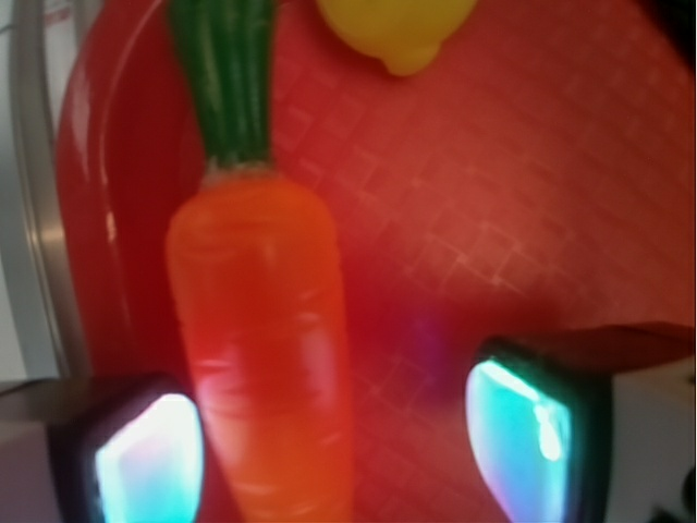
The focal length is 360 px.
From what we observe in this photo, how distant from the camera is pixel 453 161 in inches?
3.39

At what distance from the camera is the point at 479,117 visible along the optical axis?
0.086 m

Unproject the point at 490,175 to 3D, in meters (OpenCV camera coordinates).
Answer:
(0.039, -0.022, 0.086)

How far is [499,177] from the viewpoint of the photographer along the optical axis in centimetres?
8.6

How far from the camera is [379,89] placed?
85 millimetres

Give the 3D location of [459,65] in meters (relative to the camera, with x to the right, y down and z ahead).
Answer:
(0.031, -0.049, 0.085)

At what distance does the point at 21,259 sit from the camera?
81 millimetres

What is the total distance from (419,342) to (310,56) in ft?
0.243

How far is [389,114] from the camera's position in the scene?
0.280ft

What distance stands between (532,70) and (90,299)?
11.8cm

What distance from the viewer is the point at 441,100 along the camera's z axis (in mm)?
85

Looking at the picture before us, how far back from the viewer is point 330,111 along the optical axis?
8.5cm

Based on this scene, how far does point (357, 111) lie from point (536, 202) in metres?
0.049

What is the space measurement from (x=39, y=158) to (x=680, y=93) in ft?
0.549

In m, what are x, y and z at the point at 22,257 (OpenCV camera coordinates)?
(-0.075, -0.002, 0.081)

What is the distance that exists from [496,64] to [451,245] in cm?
4.6

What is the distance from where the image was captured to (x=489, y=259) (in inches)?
3.43

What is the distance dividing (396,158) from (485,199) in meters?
0.024
